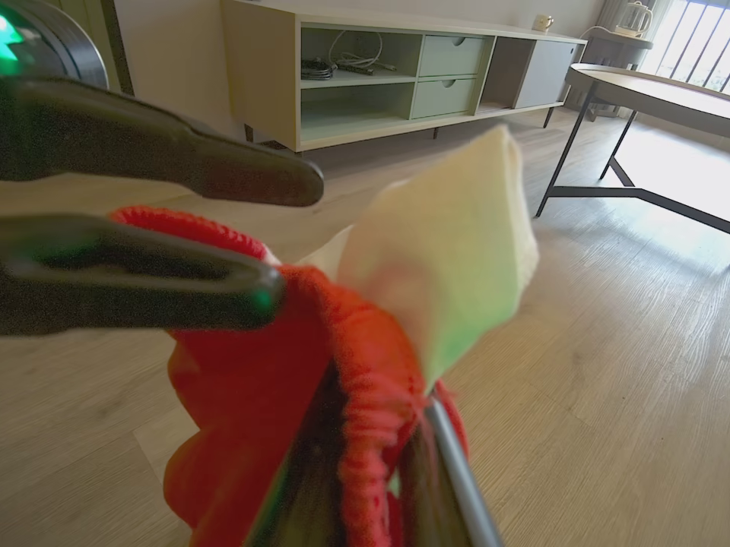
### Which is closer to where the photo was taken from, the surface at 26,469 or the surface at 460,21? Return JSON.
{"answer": "surface at 26,469"}

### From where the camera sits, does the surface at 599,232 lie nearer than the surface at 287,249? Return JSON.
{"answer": false}

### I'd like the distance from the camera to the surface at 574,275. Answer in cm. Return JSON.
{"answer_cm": 107.5}

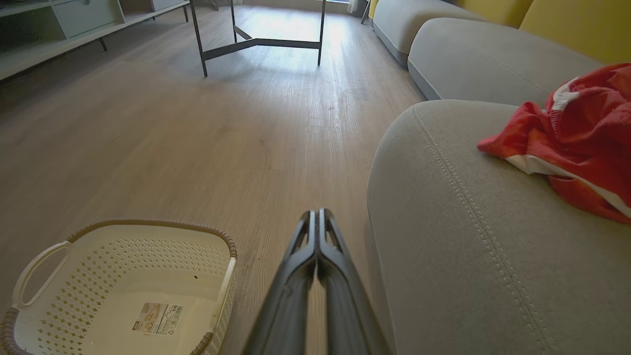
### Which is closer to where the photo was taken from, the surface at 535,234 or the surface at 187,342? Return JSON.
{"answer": "surface at 535,234"}

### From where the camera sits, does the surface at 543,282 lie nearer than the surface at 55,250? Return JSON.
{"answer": true}

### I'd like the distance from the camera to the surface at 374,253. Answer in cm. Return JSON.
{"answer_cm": 57.9}

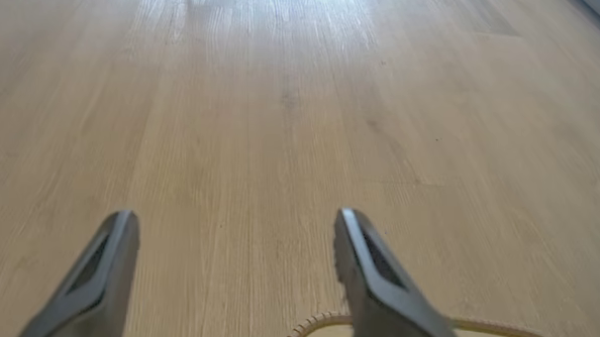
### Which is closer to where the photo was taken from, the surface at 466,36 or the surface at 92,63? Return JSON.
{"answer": "surface at 92,63"}

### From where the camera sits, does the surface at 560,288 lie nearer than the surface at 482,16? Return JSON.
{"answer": true}

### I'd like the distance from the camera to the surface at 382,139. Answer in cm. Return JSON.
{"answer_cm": 93.0}

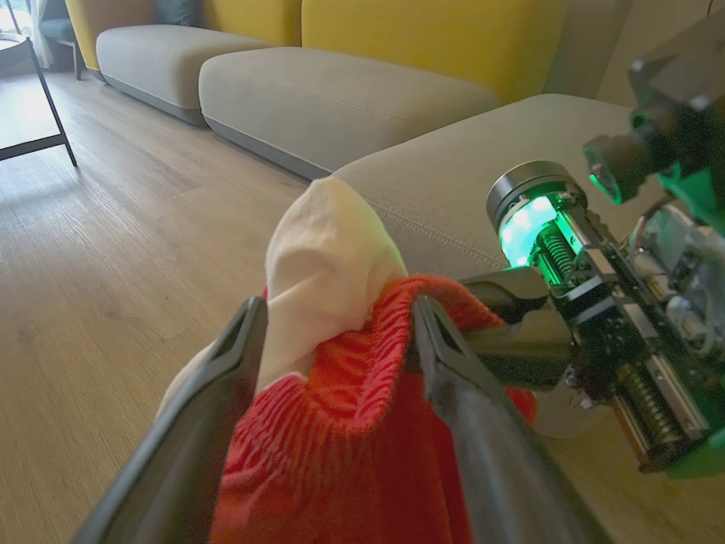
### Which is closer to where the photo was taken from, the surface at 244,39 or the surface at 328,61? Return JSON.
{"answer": "surface at 328,61"}

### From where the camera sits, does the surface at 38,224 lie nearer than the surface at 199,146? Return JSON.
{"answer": true}

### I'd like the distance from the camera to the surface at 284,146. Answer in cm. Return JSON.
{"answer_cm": 127.5}

